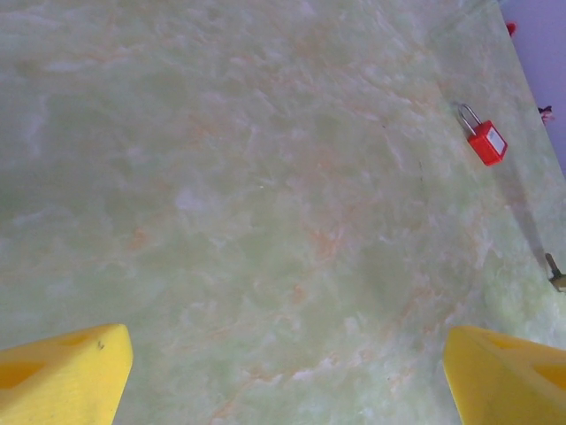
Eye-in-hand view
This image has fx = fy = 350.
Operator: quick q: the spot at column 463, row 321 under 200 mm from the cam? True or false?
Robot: false
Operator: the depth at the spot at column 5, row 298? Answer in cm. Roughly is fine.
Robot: roughly 18 cm
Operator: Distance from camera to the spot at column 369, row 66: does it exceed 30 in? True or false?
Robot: false
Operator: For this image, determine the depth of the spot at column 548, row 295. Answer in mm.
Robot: roughly 450 mm
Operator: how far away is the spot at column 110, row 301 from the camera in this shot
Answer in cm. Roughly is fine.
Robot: roughly 20 cm
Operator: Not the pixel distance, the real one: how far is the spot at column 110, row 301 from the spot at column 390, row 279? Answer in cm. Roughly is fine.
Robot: roughly 23 cm
